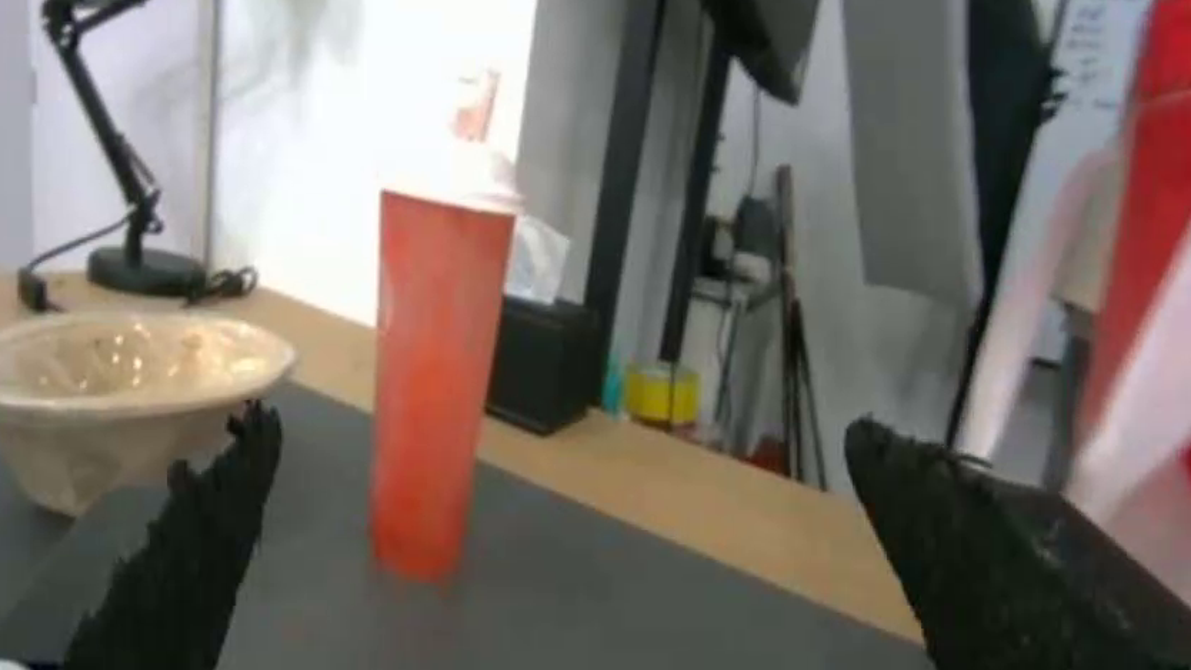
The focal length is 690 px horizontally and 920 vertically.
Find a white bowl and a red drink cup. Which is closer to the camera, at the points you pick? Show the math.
White bowl: pixel (179, 367), depth ≈ 51.6 cm
Red drink cup: pixel (446, 246), depth ≈ 36.5 cm
Compare the depths: 36.5 < 51.6
Answer: red drink cup
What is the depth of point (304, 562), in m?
0.439
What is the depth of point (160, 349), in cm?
51.0
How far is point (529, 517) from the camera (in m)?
0.541
